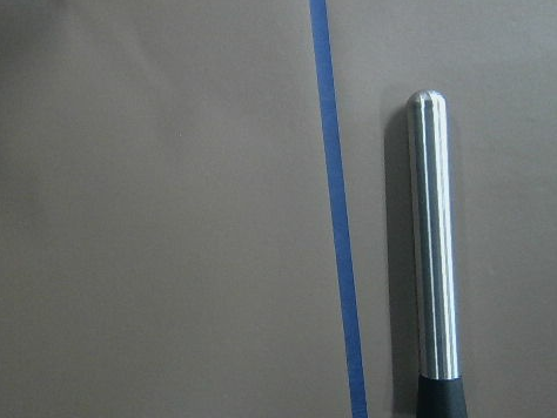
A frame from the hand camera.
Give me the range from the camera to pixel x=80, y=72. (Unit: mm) 331 mm
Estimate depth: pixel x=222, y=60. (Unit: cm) 33.3 cm
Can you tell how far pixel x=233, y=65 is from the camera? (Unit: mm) 334 mm
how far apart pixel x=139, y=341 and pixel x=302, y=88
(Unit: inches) 7.4 in
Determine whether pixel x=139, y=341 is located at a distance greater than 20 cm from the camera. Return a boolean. true
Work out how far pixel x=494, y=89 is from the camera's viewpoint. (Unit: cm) 34.0 cm
